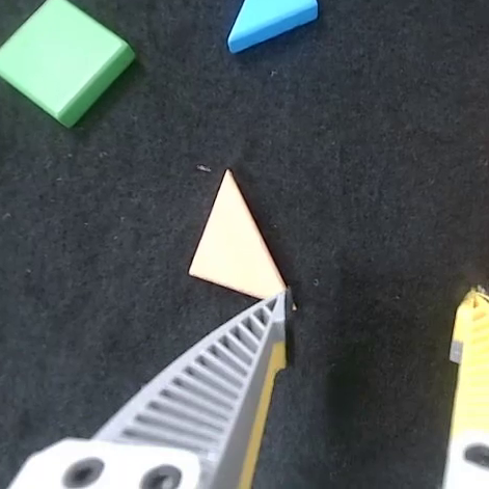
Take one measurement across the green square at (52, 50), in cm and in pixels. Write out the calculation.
Actual size ≈ 3.6 cm
Edge pixels: (21, 26), (103, 90)
Apparent size = √((103 - 21)² + (90 - 26)²) = 104 px
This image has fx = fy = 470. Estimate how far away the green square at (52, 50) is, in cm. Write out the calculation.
Depth = focal length × actual size / apparent size = 470 × 3.6 / 104 = 16.3 cm
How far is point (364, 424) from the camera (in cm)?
14.1
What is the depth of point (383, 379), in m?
0.143
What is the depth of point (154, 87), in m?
0.165
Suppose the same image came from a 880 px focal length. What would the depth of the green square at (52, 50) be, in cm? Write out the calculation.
Depth = focal length × actual size / apparent size = 880 × 3.6 / 104 = 30.5 cm
